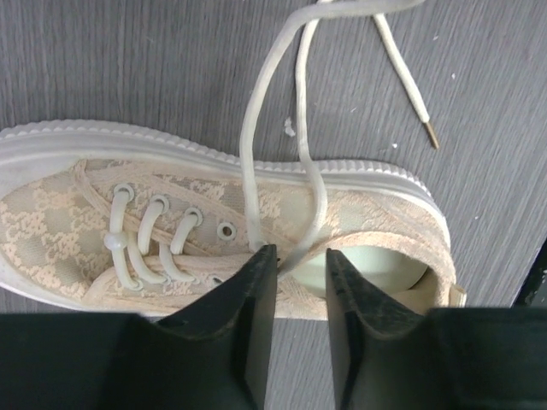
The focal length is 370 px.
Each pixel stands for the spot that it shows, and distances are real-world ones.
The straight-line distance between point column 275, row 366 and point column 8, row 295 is 17.9 cm.
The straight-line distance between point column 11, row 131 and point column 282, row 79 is 13.2 cm.
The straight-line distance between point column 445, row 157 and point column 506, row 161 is 4.1 cm.
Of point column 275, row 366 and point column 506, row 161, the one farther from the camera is point column 275, row 366.
